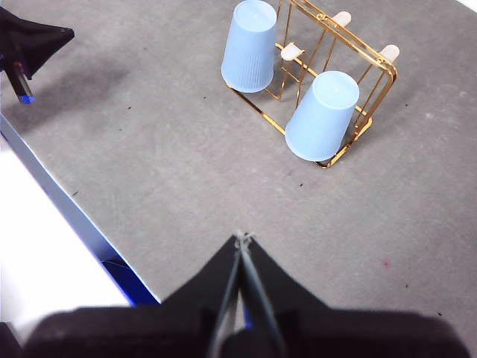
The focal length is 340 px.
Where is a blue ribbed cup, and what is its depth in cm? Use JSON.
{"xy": [247, 63], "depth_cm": 45.7}
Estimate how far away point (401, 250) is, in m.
0.47
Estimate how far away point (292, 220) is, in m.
0.48
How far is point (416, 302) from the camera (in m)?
0.45
